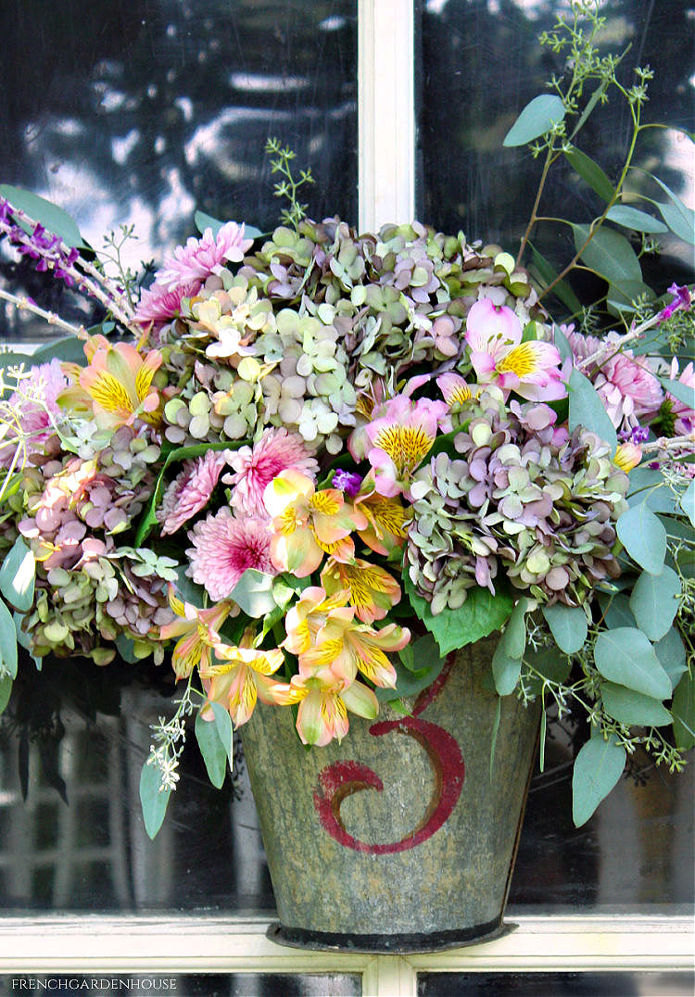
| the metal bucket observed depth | 933 millimeters |
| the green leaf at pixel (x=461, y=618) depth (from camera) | 860 millimeters |
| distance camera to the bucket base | 945 millimeters |
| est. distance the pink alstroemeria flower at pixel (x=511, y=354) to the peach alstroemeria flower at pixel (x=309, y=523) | 159 millimeters |
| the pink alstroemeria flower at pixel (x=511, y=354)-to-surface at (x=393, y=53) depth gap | 245 millimeters |
